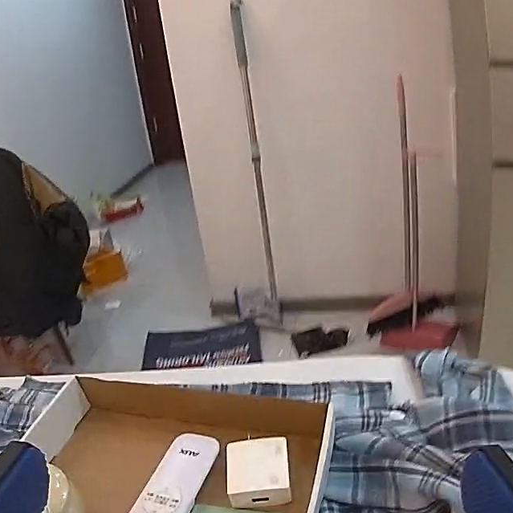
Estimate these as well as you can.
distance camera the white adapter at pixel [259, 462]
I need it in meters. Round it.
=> 0.35m
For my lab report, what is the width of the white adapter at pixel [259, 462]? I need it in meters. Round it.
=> 0.04m
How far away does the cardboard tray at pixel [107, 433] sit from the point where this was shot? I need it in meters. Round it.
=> 0.42m
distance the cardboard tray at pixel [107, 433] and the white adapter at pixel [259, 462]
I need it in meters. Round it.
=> 0.15m
